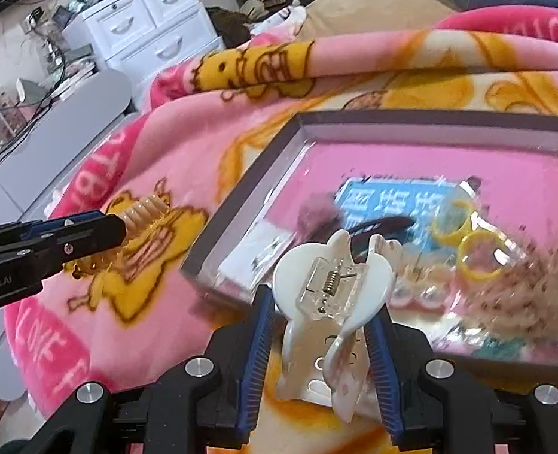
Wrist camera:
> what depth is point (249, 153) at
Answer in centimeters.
The depth is 45.2 cm.
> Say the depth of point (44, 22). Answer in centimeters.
114.5 cm or so.
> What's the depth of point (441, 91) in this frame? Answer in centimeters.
About 39.4 cm from the camera.
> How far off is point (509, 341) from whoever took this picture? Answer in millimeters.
Point (509, 341) sits about 179 mm away.
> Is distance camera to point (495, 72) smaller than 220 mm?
No.
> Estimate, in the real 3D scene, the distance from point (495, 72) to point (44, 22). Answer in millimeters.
It comes to 1642 mm.
